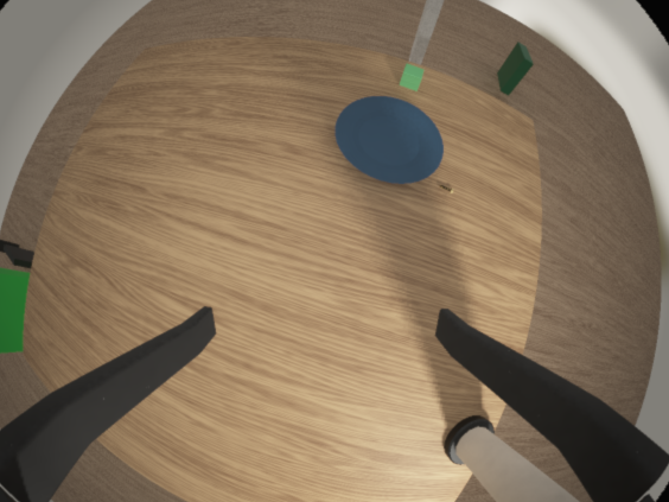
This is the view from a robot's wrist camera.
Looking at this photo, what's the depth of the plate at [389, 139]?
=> Approximately 38.8 cm.
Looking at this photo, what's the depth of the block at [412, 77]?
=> Approximately 39.0 cm.
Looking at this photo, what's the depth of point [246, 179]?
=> Approximately 37.0 cm.
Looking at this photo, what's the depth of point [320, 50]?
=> Approximately 43.8 cm.
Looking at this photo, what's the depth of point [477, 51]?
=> Approximately 170.7 cm.
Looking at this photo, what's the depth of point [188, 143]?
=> Approximately 38.3 cm.
